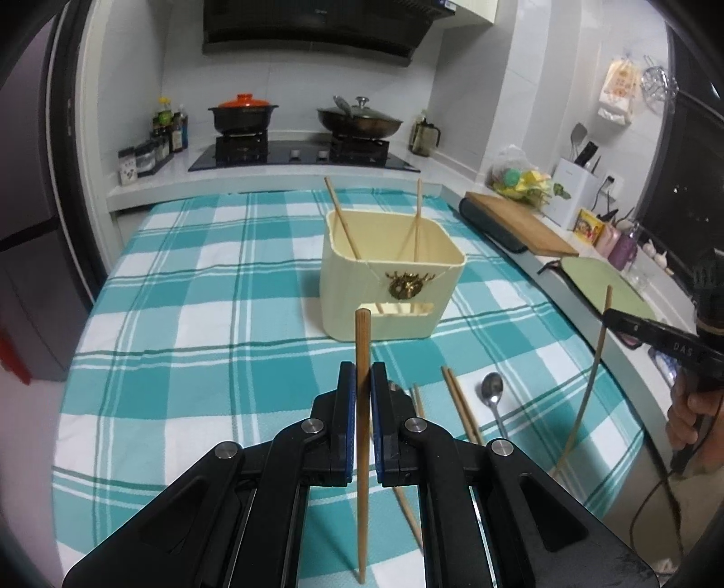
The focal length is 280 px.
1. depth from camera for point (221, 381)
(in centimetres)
Close to 27.2 centimetres.
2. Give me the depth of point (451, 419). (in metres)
Point (451, 419) sits about 0.281 metres away.
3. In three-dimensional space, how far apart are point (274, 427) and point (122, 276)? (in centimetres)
Estimated: 38.7 centimetres.
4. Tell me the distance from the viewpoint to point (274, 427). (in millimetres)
I'd estimate 247 millimetres.
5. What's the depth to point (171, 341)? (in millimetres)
Looks like 293 millimetres.
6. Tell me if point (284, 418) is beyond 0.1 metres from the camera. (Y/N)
Y.
